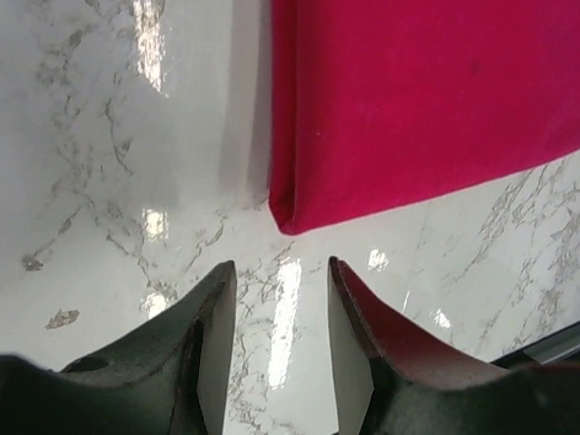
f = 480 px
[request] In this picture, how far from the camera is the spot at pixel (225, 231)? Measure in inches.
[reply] 7.1 inches.
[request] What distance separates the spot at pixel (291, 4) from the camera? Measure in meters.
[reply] 0.144 meters.
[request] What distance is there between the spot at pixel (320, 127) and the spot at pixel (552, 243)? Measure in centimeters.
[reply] Somewhere around 23.9 centimeters.
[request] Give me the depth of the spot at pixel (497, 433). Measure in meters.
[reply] 0.038 meters or so.
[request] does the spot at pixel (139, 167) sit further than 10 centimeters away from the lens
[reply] yes
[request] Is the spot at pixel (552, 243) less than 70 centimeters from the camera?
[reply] yes
